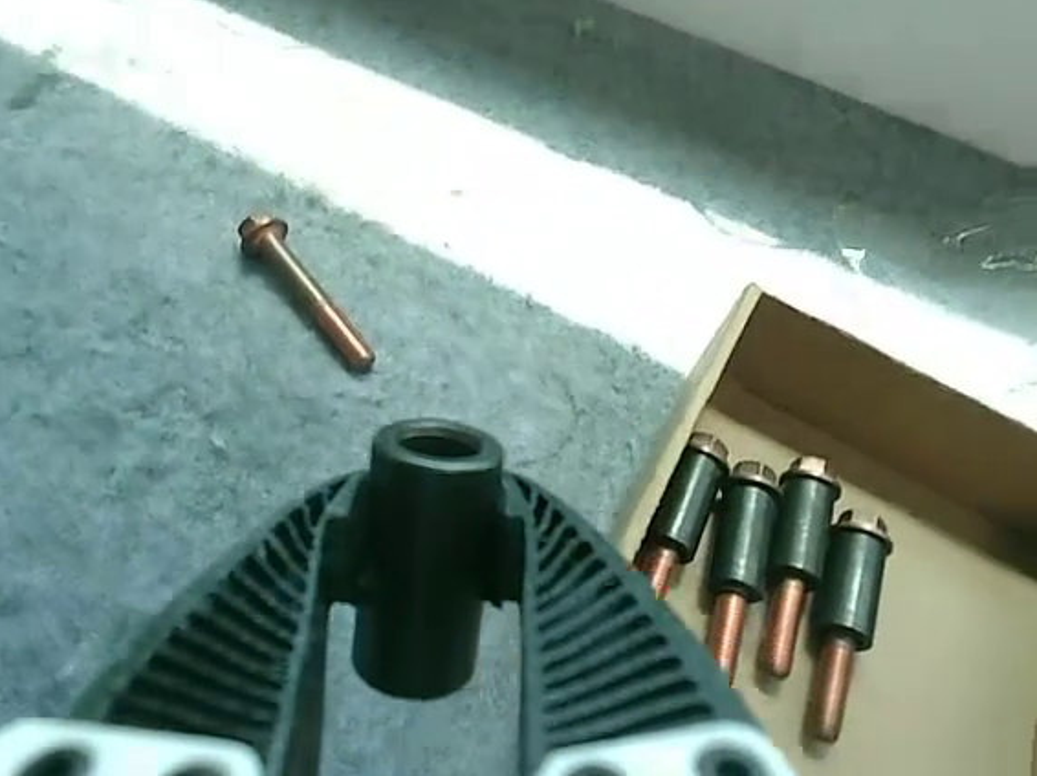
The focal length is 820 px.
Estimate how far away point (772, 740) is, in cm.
25.6
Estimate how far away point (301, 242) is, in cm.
33.9
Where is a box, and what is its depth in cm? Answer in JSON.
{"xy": [946, 504], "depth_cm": 31.2}
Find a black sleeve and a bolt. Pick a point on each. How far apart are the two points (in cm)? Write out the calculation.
Black sleeve: pixel (429, 553), depth ≈ 11.7 cm
Bolt: pixel (306, 290), depth ≈ 31.4 cm
Gap across the image ≈ 7.5 cm
Depth gap = 31.4 - 11.7 = 19.7 cm
Straight-line distance = √(gap across the image² + depth gap²) = √(7.5² + 19.7²) = 21.1 cm
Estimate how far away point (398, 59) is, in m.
0.41
